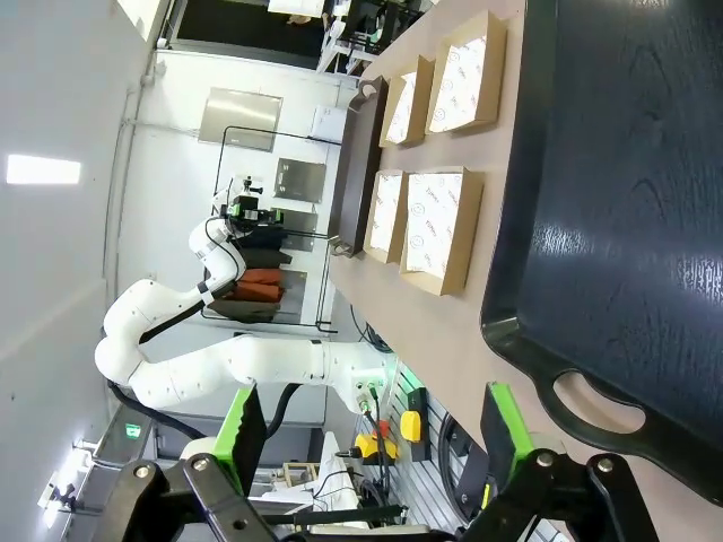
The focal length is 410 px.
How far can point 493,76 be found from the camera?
40.5 centimetres

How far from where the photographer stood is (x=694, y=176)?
0.604ft

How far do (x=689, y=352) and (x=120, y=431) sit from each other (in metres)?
4.927

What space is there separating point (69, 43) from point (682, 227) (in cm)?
335.3

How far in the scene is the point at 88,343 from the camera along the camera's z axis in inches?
129.99

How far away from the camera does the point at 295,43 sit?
4.206m

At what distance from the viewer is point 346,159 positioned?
1.039 meters

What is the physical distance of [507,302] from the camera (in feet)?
1.151

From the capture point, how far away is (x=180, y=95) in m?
3.935

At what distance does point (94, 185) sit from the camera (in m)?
3.125

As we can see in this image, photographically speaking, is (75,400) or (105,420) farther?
(105,420)

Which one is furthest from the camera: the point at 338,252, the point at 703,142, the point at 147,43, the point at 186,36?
the point at 186,36

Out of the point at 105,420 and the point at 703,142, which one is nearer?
the point at 703,142

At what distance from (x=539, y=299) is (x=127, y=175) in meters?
4.639

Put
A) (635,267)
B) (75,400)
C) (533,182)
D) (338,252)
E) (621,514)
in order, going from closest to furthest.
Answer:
(621,514) → (635,267) → (533,182) → (338,252) → (75,400)

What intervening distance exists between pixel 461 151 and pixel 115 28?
3.817m

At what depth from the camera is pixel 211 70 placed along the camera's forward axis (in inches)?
157.43

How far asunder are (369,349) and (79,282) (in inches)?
128.69

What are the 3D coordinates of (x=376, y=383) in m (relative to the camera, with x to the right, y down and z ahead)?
(0.034, 0.249, 0.978)

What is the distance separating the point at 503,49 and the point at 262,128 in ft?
14.048

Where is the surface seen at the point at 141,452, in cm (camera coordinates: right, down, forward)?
(-241.7, 187.4, 377.2)

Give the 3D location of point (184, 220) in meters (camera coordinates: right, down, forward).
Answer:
(-1.924, -0.653, 4.129)
